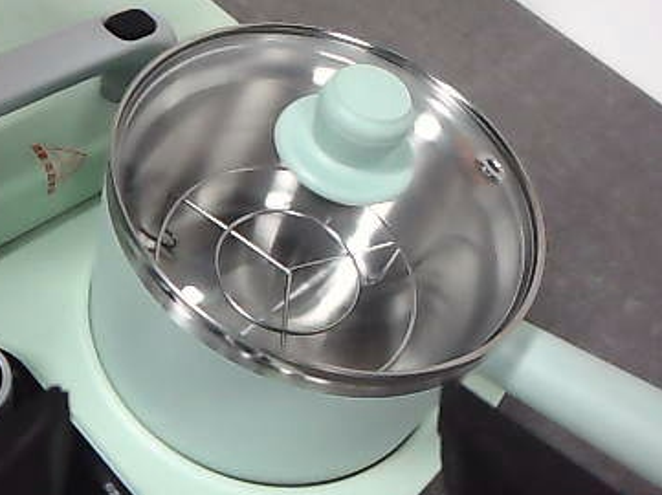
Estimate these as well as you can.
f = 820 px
Could you check which is nearer to the camera, the surface at column 420, row 59 or the surface at column 198, row 402? Tell me briefly.
Answer:
The surface at column 198, row 402 sits closer.
Which object has the greater depth, the surface at column 342, row 121 or the surface at column 215, row 241? Tell me briefly.
Answer:
The more distant is the surface at column 215, row 241.
What depth would a depth sensor at the camera report for the surface at column 261, row 422? I need it in cm. Tell me briefly.
Answer:
Depth: 27.3cm.
What's the camera's distance to the surface at column 52, row 209? I need it in cm. Tell me briefly.
Answer:
The surface at column 52, row 209 sits about 34.0cm away.
